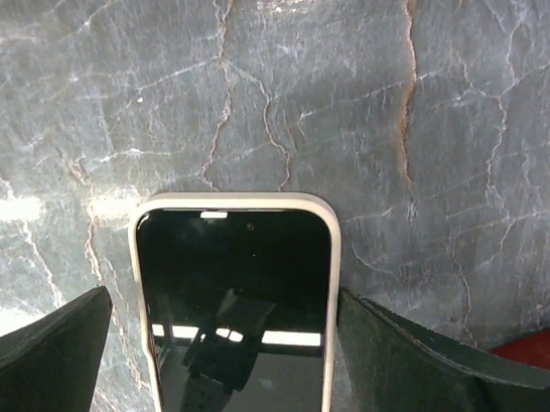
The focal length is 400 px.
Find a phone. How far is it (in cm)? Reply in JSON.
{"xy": [236, 269], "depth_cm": 14.5}
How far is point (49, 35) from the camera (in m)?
0.13
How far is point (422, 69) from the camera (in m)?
0.12
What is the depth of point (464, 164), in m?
0.13
